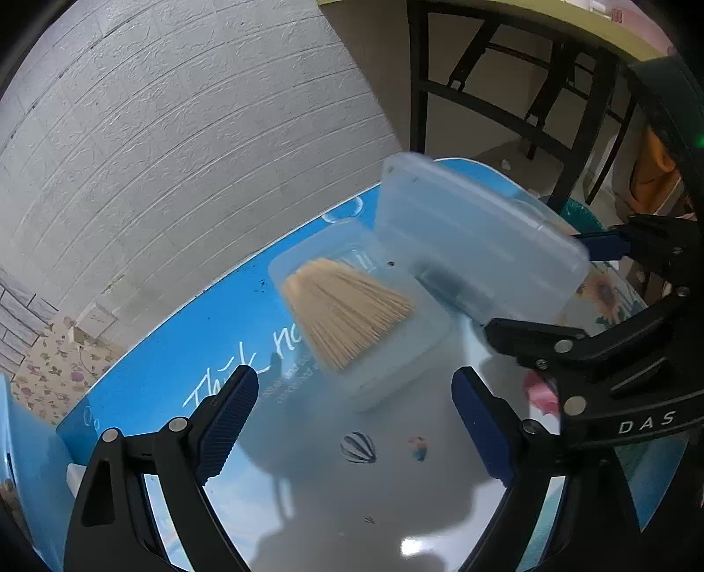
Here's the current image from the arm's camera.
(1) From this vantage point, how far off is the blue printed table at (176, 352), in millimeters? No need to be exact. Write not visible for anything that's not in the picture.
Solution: 164
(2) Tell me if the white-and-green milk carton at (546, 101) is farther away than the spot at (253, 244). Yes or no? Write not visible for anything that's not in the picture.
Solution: not visible
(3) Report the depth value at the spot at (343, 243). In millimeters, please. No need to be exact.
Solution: 184
